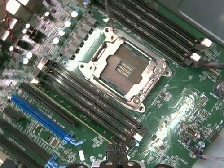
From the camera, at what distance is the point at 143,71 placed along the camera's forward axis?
22.4 centimetres

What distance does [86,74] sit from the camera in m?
0.229

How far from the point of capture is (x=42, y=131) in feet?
0.772

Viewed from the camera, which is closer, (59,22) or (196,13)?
(196,13)

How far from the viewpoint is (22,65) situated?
237 millimetres

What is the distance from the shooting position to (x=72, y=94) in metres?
0.229

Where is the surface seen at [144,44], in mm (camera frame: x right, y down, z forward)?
(41, -49, 227)

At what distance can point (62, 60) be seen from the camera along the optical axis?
0.765ft

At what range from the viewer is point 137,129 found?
0.218m

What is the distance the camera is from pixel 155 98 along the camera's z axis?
0.742 ft

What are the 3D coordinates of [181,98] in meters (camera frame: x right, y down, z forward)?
(0.087, 0.018, 0.224)

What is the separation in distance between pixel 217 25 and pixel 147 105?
0.386ft

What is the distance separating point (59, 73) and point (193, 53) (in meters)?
0.166

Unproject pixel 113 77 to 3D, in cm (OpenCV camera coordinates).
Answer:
(0.2, -0.8, 22.6)

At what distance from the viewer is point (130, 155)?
22.8cm

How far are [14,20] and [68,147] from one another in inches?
7.06

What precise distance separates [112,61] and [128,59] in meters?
0.021

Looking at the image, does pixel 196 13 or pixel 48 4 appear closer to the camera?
pixel 196 13

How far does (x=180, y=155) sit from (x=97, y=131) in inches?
4.35

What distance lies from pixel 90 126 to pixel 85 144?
2.7 centimetres

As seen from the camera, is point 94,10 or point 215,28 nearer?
point 215,28
